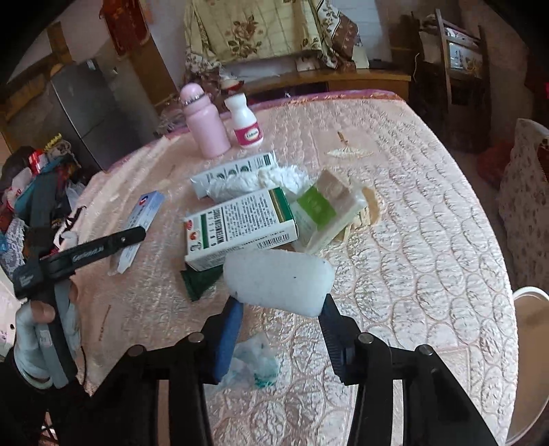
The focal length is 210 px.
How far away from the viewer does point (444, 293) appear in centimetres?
13.8

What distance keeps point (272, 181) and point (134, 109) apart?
234.0cm

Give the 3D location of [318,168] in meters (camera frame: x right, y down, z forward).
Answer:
(0.058, -0.105, 0.285)

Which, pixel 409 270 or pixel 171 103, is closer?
pixel 409 270

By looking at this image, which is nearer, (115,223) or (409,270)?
(409,270)

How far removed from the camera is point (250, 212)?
0.19 meters

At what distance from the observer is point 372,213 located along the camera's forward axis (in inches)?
7.85

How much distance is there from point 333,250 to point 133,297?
263 millimetres

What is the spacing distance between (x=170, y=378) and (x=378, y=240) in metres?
0.20

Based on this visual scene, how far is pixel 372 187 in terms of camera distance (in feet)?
0.78

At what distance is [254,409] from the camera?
12.7cm

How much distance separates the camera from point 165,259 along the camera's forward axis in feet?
0.84

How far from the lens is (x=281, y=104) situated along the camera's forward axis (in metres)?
0.54

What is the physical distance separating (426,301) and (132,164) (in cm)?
90.8

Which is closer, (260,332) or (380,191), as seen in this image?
(260,332)

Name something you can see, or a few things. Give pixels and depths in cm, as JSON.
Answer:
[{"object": "white foam block", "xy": [279, 280], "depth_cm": 9.7}]

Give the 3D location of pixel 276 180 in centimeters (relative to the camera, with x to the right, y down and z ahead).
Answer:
(-0.1, -6.0, 20.1)

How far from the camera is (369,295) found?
0.530 ft
